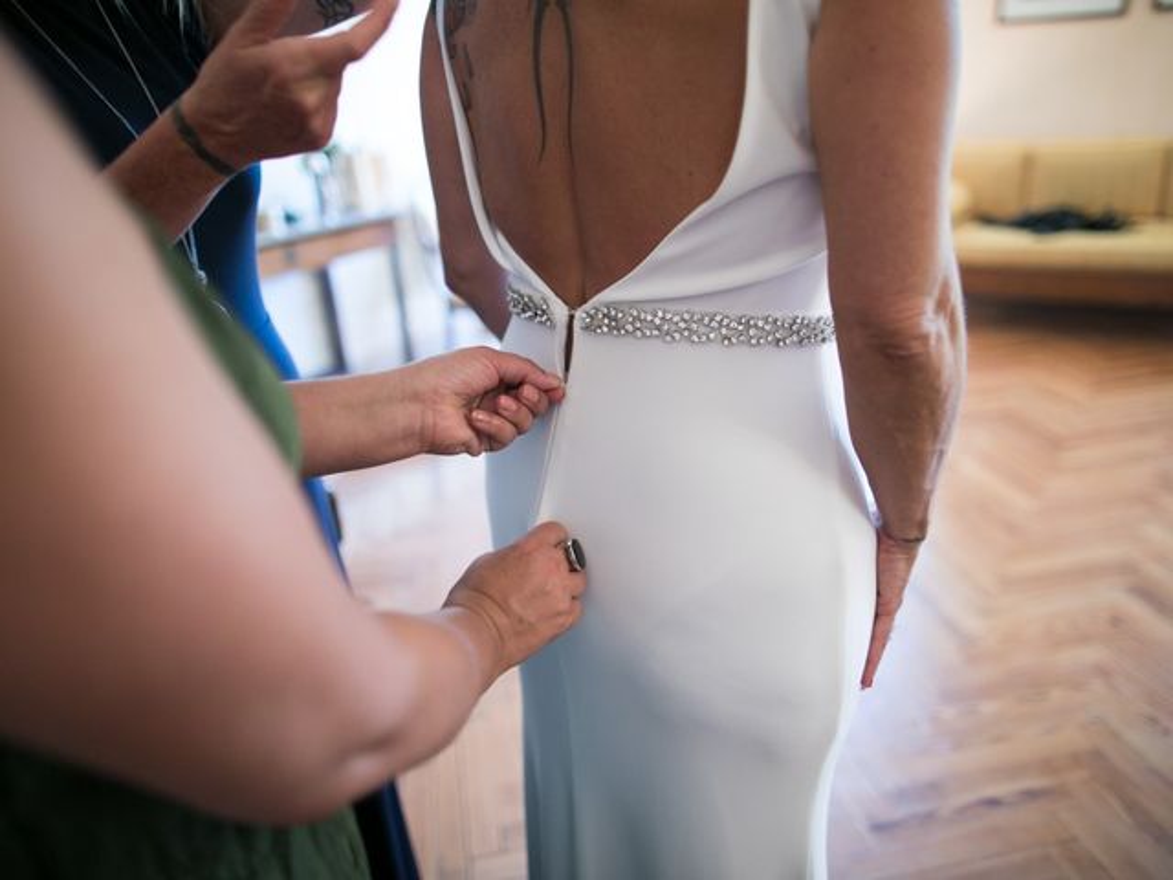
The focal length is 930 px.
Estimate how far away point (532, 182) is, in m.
0.689
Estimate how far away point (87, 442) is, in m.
0.312
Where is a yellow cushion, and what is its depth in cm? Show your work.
Position in the image: (1098, 176)
Edge pixels: (1027, 175), (1162, 176)
Size in the image = √((1162 - 1027)² + (176 - 175)²) = 135 px
Real size ≈ 49.0 cm
Distance from the camera = focal length · real size / size in the image = 930 · 49.0 / 135 = 337.6 cm
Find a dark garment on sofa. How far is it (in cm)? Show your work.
Position in the image: (1062, 220)
Edge pixels: (981, 220), (1128, 220)
Size in the image = 1128 - 981 = 147 px
Real size ≈ 50.7 cm
Distance from the camera = focal length · real size / size in the image = 930 · 50.7 / 147 = 320.8 cm
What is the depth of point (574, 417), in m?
0.692
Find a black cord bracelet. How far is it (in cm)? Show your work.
Position in the image: (198, 143)
Edge pixels: (171, 105), (228, 176)
Size in the image = √((228 - 171)² + (176 - 105)²) = 91 px
Real size ≈ 6.3 cm
Distance from the camera = focal length · real size / size in the image = 930 · 6.3 / 91 = 64.4 cm
